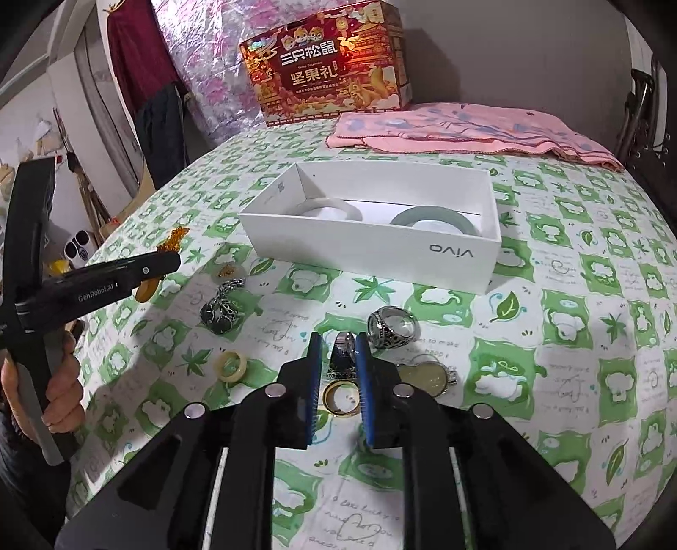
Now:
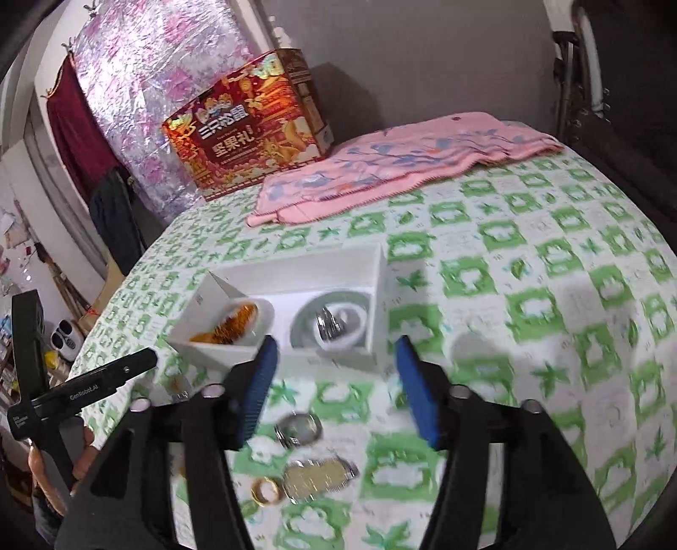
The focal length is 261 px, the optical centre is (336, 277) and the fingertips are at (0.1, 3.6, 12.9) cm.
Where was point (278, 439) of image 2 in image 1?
[370, 332]
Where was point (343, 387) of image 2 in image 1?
[443, 291]
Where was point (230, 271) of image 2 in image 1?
[317, 168]
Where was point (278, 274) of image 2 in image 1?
[371, 180]
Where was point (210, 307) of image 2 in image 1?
[289, 199]
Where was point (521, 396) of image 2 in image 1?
[594, 333]
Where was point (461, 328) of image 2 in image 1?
[546, 265]
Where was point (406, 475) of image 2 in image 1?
[507, 387]
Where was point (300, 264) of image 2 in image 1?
[398, 174]
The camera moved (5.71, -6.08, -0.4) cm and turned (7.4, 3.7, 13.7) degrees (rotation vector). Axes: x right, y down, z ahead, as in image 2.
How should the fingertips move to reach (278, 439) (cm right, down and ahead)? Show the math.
Match in image 1: (370, 332)
Lens distortion: too large to triangulate
Depth ~ 14.9 cm
Right of the camera ~ -3.9 cm
Down from the camera ~ 11.0 cm
From the fingertips = (right, down, depth) - fingertips = (-3.9, 11.0, 14.9) - (0.1, 3.6, 12.9) = (-4.0, 7.4, 2.0) cm
Would closing now pinch that exact spot? no
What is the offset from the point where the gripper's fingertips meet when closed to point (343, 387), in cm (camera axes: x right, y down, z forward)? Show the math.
Match in image 1: (443, 291)
Lens distortion: too large to triangulate
Depth ~ 16.5 cm
Right of the camera ~ 0.4 cm
Down from the camera ~ 7.4 cm
From the fingertips = (right, down, depth) - fingertips = (0.4, 7.4, 16.5) - (0.1, 3.6, 12.9) = (0.3, 3.8, 3.6) cm
Would closing now pinch that exact spot? no
